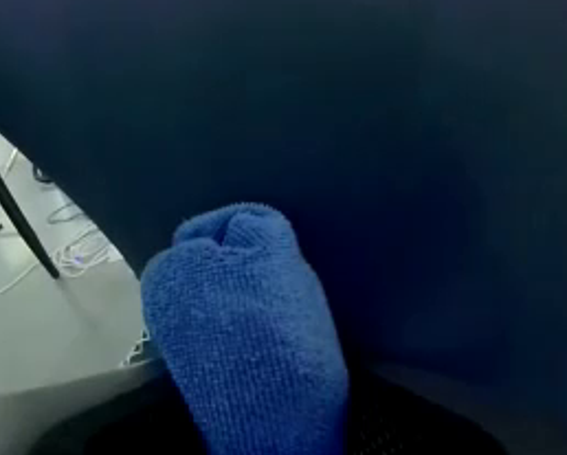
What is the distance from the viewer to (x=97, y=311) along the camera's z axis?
0.855 meters

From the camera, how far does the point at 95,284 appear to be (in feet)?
3.081

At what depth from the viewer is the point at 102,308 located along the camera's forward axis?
2.817ft

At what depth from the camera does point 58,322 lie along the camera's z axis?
84.0 cm

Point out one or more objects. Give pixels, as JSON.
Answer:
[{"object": "blue cloth", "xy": [251, 354]}]
